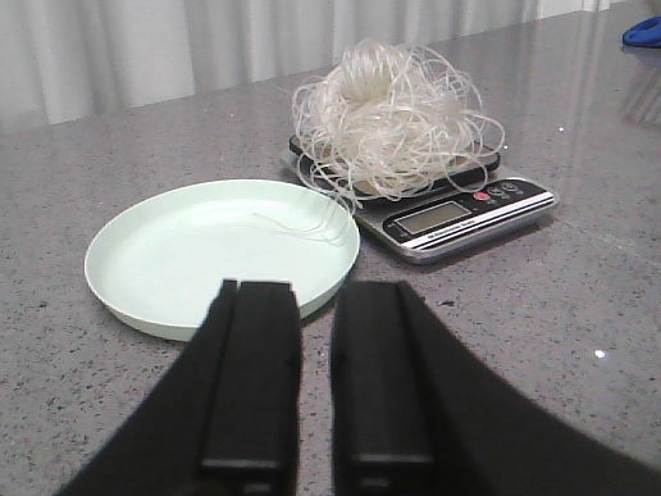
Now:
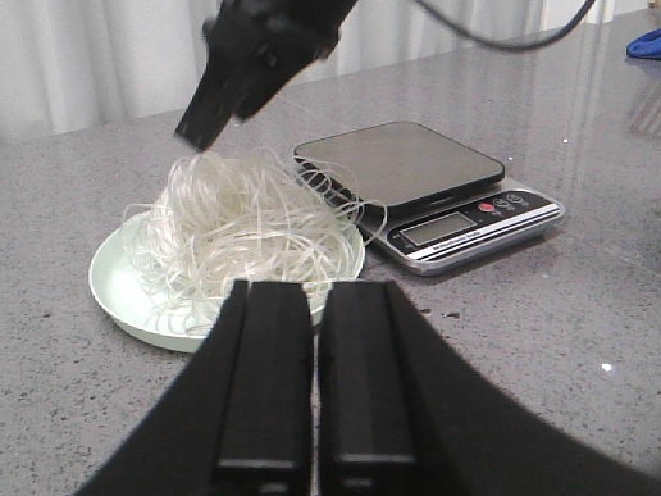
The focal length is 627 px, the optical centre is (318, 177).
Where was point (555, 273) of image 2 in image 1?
[549, 261]
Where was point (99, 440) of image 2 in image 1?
[95, 428]
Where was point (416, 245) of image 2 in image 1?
[411, 234]
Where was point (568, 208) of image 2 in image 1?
[562, 196]
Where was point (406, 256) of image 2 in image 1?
[401, 245]
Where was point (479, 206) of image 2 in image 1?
[474, 195]
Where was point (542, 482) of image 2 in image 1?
on the gripper
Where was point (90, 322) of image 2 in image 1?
[86, 312]
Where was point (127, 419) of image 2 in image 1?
[123, 408]
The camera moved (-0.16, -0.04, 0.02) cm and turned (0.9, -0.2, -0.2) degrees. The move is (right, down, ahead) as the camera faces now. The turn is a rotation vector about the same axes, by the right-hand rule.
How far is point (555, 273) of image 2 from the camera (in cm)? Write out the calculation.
Same point in image 1: (549, 261)
Lens distortion: small
Corrected for the turn = (549, 261) rotated by (-0.9, 0.2, 0.2) degrees = (552, 272)
Shift in x = 552 − 555 = -3 px, too small to triangulate
Estimated depth ≈ 43.2 cm
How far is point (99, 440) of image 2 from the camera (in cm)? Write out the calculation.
Same point in image 1: (95, 428)
Lens distortion: small
Corrected for the turn = (95, 428) rotated by (-0.9, 0.2, 0.2) degrees = (95, 438)
Shift in x = 95 − 99 = -4 px, too small to triangulate
Estimated depth ≈ 31.1 cm
